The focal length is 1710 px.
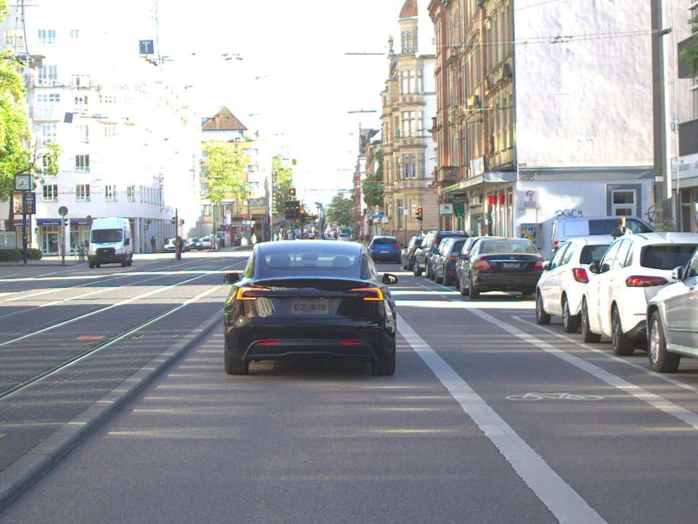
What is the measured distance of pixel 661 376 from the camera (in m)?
18.0

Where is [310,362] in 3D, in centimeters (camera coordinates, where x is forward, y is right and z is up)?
(1740, -39, -102)

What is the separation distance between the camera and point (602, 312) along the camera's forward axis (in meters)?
24.5

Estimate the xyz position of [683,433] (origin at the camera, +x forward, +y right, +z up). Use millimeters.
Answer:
(13156, 2573, -1307)

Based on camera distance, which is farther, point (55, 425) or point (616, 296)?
point (616, 296)

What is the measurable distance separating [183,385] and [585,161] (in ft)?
181

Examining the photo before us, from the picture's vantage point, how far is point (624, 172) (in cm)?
7103

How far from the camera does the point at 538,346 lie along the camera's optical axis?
22.3 meters

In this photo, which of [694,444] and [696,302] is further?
[696,302]

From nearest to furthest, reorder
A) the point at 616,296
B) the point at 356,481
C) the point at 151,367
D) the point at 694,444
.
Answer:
the point at 356,481 < the point at 694,444 < the point at 151,367 < the point at 616,296

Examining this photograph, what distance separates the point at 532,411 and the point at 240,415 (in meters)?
2.50

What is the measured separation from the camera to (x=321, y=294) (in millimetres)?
17238

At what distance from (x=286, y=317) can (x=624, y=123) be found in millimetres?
55543

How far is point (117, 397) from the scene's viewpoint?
1533cm

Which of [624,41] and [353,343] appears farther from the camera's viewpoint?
[624,41]

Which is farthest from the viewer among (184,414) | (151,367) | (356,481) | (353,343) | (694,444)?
(151,367)

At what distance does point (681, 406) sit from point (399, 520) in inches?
245

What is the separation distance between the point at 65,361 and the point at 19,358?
1020 millimetres

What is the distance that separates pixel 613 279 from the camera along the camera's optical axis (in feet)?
76.0

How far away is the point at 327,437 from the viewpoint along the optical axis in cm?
1298

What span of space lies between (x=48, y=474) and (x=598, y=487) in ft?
11.2

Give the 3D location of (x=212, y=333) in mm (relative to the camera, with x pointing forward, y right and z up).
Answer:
(24087, -1926, -1005)

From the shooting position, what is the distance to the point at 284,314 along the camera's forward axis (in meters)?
17.3
